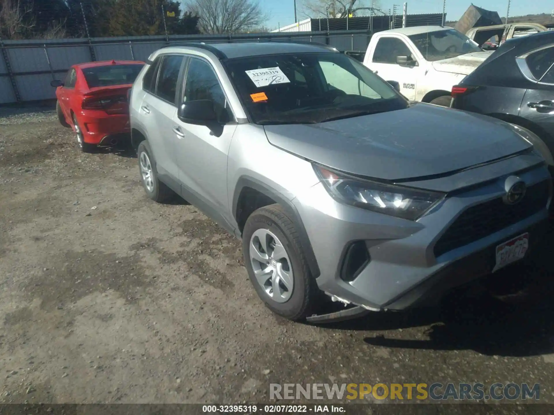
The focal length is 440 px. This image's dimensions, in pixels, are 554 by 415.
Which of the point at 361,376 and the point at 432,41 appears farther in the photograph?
the point at 432,41

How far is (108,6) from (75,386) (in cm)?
3536

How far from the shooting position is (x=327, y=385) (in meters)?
2.54

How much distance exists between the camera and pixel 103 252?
433 cm

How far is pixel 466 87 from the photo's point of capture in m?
4.56

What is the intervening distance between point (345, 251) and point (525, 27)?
1080 cm

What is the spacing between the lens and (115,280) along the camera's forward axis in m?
3.79

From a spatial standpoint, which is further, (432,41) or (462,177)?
(432,41)

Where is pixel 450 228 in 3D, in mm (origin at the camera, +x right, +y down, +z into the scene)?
(910, 108, 2330)

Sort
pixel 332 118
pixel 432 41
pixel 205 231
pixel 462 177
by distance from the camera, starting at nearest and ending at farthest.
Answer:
1. pixel 462 177
2. pixel 332 118
3. pixel 205 231
4. pixel 432 41

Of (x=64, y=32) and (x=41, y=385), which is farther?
(x=64, y=32)

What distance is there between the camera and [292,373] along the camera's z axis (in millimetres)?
2641

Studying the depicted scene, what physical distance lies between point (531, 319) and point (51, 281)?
147 inches

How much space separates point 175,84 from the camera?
4.29 metres

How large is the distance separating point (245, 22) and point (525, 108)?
4236cm

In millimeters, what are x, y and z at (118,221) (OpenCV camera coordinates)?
(-1802, 156, 5059)

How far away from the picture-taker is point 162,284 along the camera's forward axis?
12.1 feet

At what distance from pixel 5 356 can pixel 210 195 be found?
1812 mm

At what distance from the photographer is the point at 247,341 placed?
2.93 m

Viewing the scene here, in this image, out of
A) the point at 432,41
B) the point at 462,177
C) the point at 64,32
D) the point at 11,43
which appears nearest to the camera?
the point at 462,177

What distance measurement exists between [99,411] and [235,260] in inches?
71.0

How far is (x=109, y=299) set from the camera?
11.5ft

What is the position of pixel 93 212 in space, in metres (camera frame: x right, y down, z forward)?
(-2.22, 0.06, 5.37)
